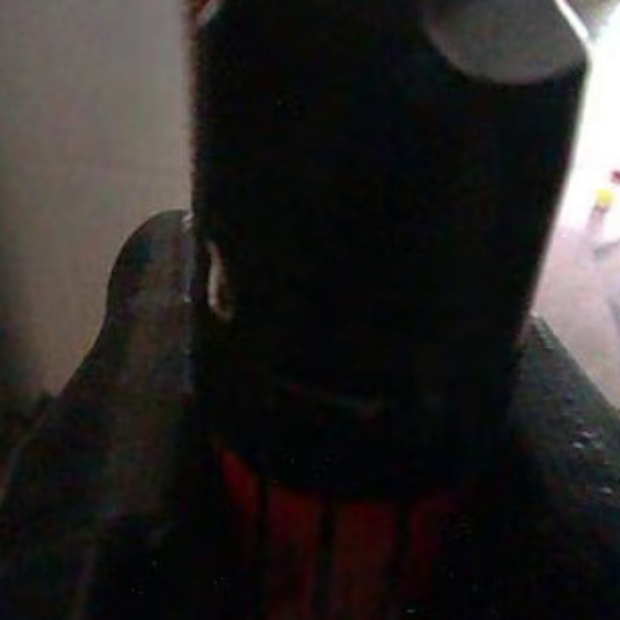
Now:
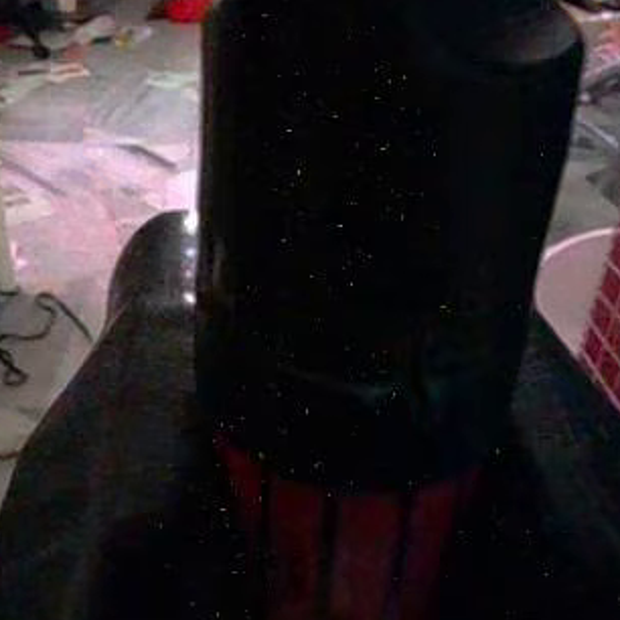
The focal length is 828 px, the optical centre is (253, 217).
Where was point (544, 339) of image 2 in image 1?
on the gripper
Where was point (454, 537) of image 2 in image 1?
on the gripper
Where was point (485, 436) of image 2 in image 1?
on the gripper
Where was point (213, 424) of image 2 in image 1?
on the gripper
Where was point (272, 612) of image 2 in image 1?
on the gripper
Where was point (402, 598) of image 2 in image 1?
on the gripper
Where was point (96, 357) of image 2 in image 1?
on the gripper
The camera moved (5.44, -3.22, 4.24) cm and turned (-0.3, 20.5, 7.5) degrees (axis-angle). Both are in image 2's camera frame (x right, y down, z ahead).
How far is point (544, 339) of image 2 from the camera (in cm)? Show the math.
Same point in image 1: it moves with the camera, so can't triangulate
Estimated depth ≈ 7.0 cm
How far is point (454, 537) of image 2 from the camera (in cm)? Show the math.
Same point in image 1: it moves with the camera, so can't triangulate
Estimated depth ≈ 6.3 cm
